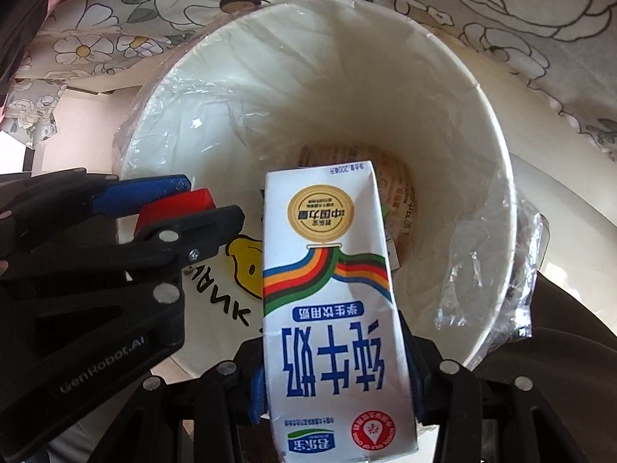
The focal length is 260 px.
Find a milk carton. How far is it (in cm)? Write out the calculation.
Pixel: (332, 300)
Edges: (263, 325), (396, 308)
Size in the image = √((396 − 263)² + (325 − 308)²) = 134 px
Actual size ≈ 4.7 cm
Distance from the camera = focal length × actual size / size in the image = 260 × 4.7 / 134 = 9.1 cm
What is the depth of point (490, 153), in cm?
9.2
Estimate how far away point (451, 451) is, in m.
0.043
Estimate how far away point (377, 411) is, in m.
0.074
